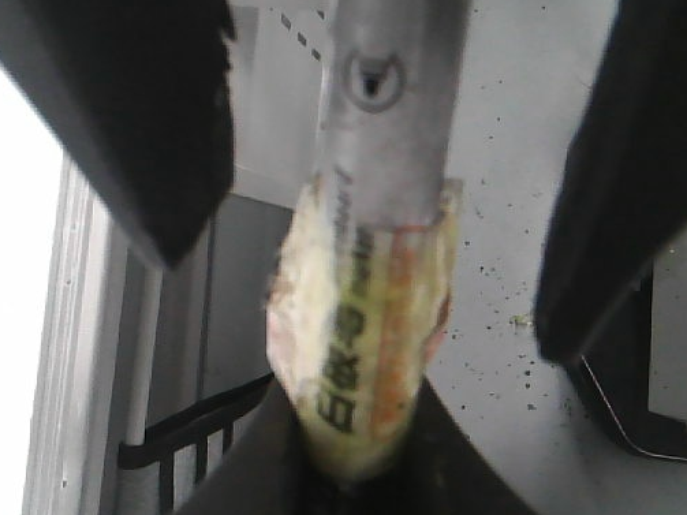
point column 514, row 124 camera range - 40.7 in
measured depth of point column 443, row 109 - 3.0 in
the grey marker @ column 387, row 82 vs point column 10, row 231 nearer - the grey marker @ column 387, row 82
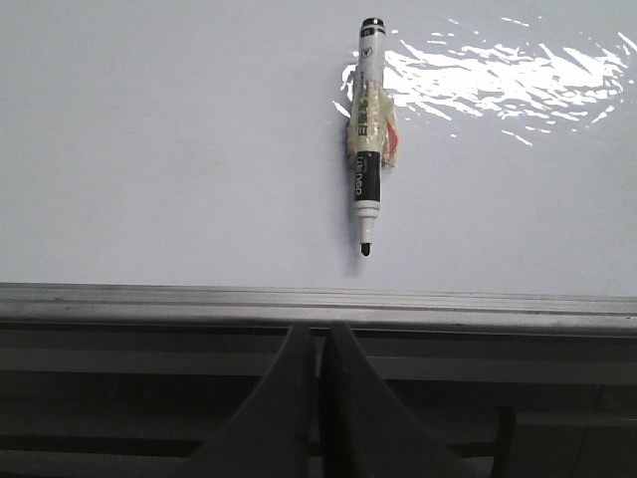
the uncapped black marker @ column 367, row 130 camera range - 11.0 in
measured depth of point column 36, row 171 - 11.6 in
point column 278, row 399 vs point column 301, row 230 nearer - point column 278, row 399
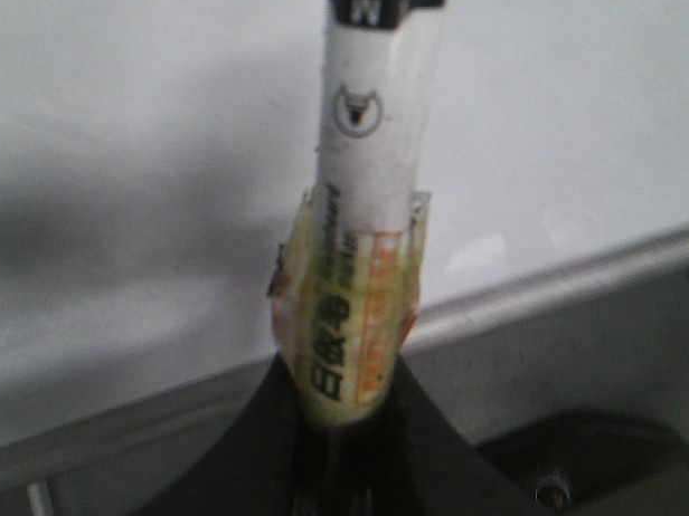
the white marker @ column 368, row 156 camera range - 3.0 in
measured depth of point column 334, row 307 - 3.5 in
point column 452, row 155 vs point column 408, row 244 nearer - point column 408, row 244
